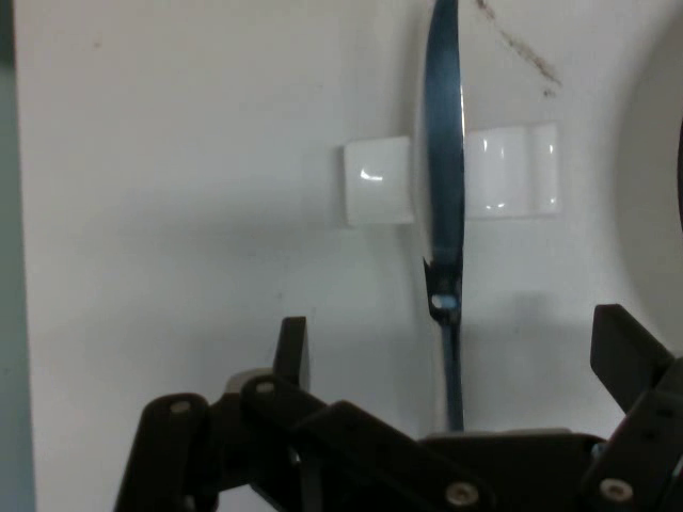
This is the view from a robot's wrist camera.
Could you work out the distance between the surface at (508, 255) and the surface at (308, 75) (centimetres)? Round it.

10 centimetres

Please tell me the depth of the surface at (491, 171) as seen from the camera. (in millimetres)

218 millimetres

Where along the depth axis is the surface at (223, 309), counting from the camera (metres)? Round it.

0.26 metres

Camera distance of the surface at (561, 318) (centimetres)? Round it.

23 centimetres

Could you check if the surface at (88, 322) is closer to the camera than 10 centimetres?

no

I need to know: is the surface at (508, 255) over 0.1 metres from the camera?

yes

